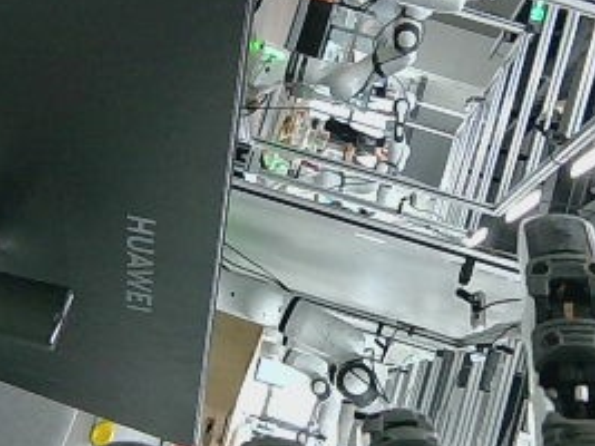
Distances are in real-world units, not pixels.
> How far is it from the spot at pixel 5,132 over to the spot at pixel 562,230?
17 inches
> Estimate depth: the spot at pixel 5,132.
24 inches
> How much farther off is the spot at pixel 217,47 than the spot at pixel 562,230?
10 inches
